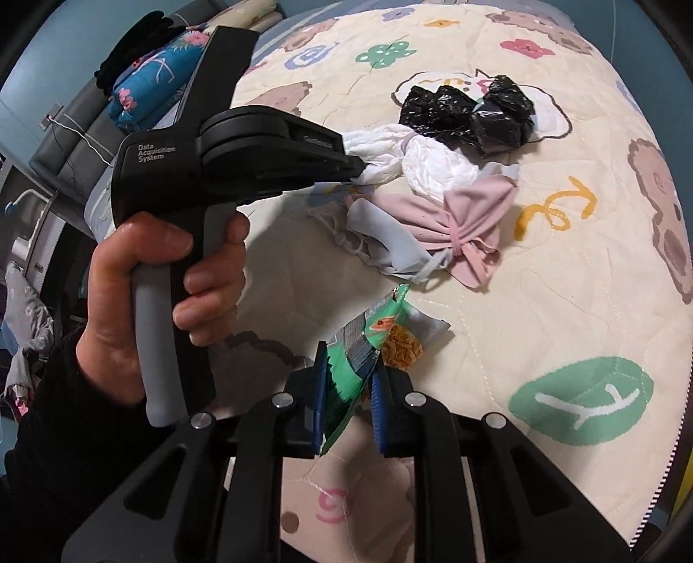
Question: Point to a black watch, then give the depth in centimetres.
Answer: Black watch not visible.

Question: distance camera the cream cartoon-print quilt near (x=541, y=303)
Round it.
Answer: Approx. 12 cm.

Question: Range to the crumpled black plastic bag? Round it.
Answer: Approx. 17 cm.

